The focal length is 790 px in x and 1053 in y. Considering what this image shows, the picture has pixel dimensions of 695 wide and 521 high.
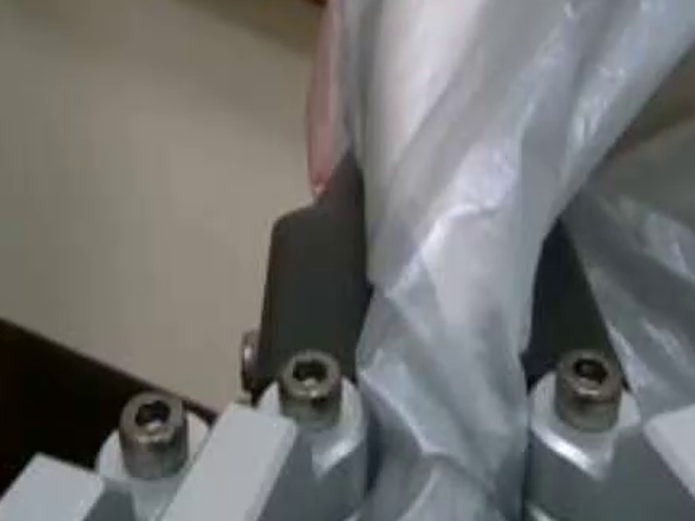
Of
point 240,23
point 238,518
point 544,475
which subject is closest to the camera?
point 238,518

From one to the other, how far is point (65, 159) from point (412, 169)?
24.6 cm

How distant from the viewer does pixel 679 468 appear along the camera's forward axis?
84 millimetres

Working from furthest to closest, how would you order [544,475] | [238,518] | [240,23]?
[240,23] → [544,475] → [238,518]

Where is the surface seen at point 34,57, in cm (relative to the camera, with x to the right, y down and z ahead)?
(-12.7, -6.2, 31.6)

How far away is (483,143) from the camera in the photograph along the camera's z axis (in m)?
0.114

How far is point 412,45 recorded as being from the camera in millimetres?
126

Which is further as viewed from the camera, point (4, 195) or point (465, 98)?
point (4, 195)

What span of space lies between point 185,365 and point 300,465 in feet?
0.895

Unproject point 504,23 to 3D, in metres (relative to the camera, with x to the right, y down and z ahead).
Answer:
(0.024, -0.028, 0.122)

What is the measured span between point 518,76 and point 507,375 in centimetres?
3.4

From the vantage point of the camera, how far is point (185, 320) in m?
0.347

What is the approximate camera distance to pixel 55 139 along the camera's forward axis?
32.5 centimetres

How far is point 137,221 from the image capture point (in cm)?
33.4

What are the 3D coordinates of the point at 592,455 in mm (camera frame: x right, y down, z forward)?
(30, 18, 99)

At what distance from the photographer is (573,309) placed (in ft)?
0.380

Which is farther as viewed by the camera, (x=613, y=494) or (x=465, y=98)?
(x=465, y=98)

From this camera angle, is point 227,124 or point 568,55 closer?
point 568,55

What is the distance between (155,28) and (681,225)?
21.7cm

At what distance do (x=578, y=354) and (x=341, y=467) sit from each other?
0.110 ft

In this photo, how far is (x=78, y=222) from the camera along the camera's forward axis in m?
0.336

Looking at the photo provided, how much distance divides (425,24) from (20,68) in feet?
0.795

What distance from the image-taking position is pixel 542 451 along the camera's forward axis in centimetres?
10.0
